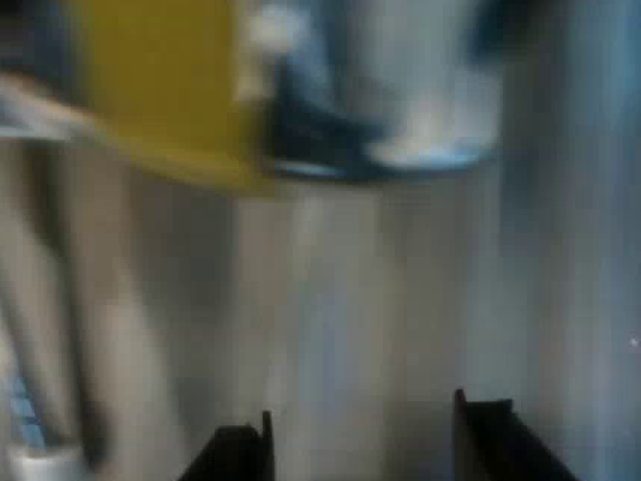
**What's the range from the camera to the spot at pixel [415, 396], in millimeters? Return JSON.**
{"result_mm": 189}

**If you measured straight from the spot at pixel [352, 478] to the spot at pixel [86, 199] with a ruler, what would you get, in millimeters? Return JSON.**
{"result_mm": 82}

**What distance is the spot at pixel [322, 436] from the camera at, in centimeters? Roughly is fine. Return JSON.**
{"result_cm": 20}

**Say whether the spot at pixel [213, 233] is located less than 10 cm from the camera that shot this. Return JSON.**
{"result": false}

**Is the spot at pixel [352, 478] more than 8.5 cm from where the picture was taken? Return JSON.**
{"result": true}

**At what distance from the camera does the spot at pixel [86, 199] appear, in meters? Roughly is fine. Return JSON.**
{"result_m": 0.19}

